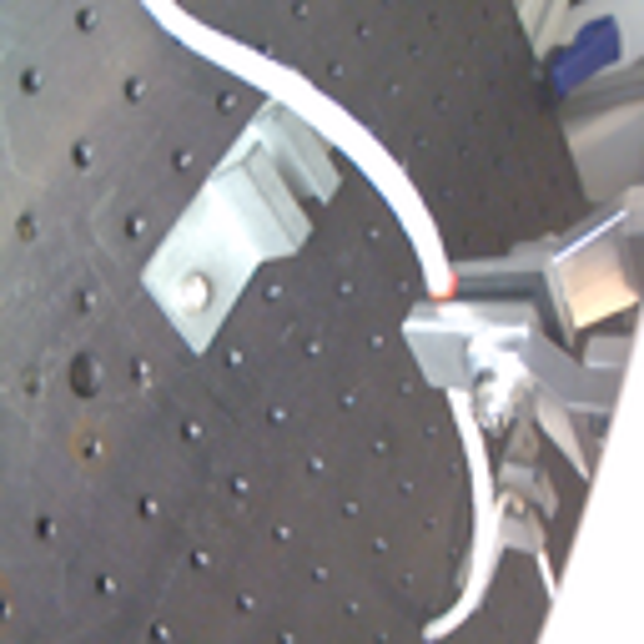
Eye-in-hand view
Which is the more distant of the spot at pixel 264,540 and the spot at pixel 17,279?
It would be the spot at pixel 264,540.
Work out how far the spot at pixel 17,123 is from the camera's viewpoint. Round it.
The camera is 6 in from the spot at pixel 17,123.
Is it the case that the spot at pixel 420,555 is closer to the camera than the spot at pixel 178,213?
no
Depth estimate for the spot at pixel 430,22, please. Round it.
10 in from the camera.
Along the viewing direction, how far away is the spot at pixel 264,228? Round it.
I'd estimate 7 in.
